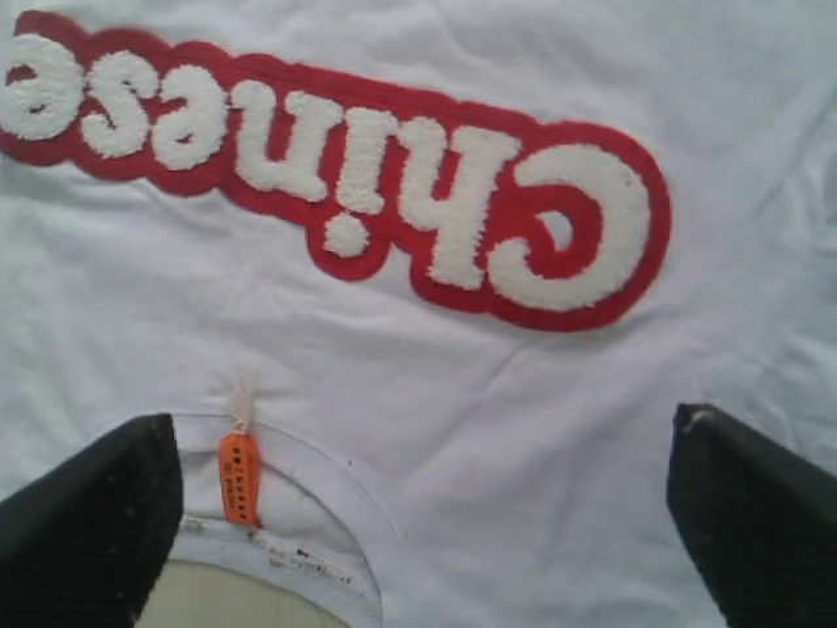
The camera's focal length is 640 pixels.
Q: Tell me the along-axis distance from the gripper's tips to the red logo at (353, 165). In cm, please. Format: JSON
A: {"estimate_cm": 17.7}
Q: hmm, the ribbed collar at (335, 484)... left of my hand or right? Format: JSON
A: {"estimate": "left"}
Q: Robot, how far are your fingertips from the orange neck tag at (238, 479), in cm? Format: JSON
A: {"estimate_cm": 20.4}
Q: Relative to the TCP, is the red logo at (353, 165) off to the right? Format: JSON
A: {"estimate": false}
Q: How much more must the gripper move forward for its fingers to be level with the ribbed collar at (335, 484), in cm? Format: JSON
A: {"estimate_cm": 14.8}
